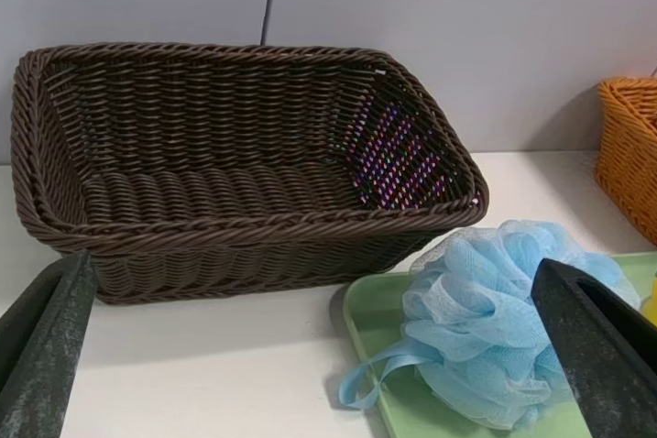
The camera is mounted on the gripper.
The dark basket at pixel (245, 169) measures 18.7cm across.
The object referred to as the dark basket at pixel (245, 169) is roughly 29.5cm long.
